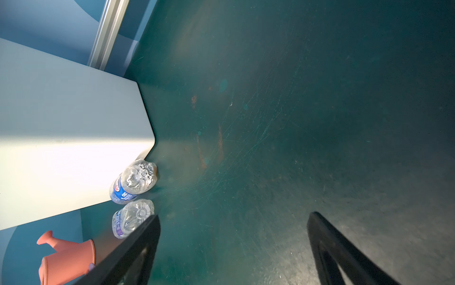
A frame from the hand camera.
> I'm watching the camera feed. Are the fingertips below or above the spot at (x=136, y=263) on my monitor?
above
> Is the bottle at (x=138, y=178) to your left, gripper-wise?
yes
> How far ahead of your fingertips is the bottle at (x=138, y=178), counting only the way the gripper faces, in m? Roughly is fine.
0.17
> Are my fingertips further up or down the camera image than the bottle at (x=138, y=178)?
down
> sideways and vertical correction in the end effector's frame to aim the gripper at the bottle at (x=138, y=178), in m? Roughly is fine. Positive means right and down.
-0.17, 0.12
